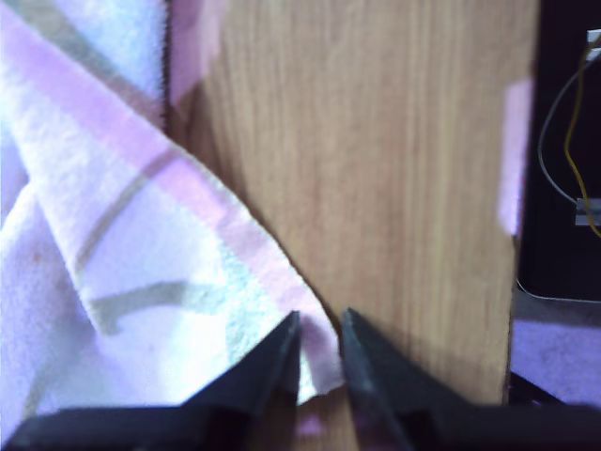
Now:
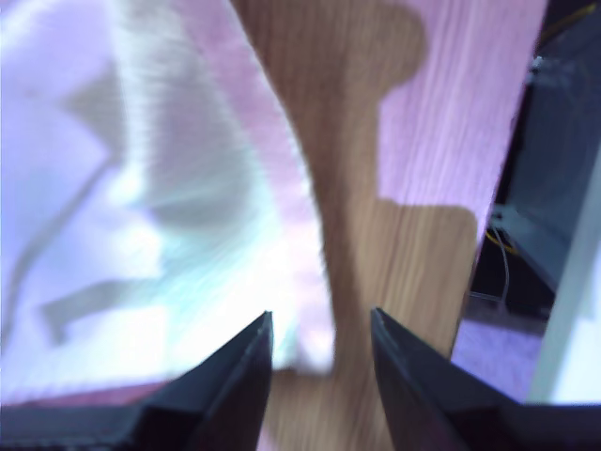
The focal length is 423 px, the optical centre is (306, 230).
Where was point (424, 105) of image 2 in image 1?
[408, 233]
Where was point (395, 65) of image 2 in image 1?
[368, 195]
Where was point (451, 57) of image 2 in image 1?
[427, 180]
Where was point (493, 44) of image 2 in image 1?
[474, 159]
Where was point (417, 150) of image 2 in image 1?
[410, 281]
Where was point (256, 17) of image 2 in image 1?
[224, 166]
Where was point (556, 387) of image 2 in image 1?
out of view
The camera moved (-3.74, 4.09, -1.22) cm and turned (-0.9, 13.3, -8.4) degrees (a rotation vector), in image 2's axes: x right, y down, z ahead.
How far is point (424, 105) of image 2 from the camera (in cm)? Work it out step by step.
Same point in image 1: (408, 233)
Lens distortion: small
Corrected for the turn = (408, 233) rotated by (0.9, -13.3, 8.4) degrees = (307, 234)
Parallax in y = 234 - 105 = 129 px
Pixels from centre = 234 - 230 = 4 px
Depth = (focal length · move down - pixels from centre · move ahead) / parallax = (423 · 4.09 - 4 · (-1.22)) / 129 = (1730.07 - (-4.88)) / 129 = 1734.95 / 129 = 13.4 cm
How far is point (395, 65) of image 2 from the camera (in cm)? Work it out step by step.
Same point in image 1: (368, 195)
Lens distortion: small
Corrected for the turn = (368, 195) rotated by (0.9, -13.3, 8.4) degrees = (275, 191)
Parallax in y = 191 - 65 = 126 px
Pixels from centre = 191 - 230 = -39 px
Depth = (focal length · move down - pixels from centre · move ahead) / parallax = (423 · 4.09 - (-39) · (-1.22)) / 126 = (1730.07 - 47.58) / 126 = 1682.49 / 126 = 13.4 cm
